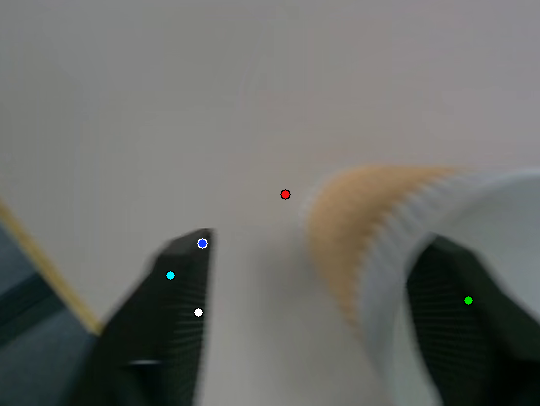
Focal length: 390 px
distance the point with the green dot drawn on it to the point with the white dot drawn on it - 2 inches
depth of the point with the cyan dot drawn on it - 3 inches
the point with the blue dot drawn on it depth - 3 inches
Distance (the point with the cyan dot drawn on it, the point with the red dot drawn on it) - 4 inches
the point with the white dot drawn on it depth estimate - 3 inches
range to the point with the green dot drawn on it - 3 inches
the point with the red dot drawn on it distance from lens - 7 inches
